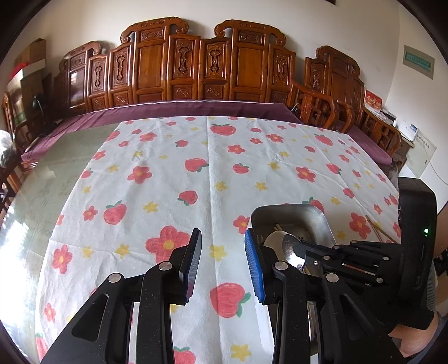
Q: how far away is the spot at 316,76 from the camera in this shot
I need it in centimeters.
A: About 101.2 centimeters from the camera.
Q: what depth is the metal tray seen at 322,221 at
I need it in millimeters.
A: Maybe 234 millimeters.
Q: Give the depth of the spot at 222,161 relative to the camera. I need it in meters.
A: Roughly 0.391 meters.
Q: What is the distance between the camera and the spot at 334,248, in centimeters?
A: 15.4 centimeters.
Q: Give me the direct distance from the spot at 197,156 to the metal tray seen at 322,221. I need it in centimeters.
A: About 29.8 centimeters apart.
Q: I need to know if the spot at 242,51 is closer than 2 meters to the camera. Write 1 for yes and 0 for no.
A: 1
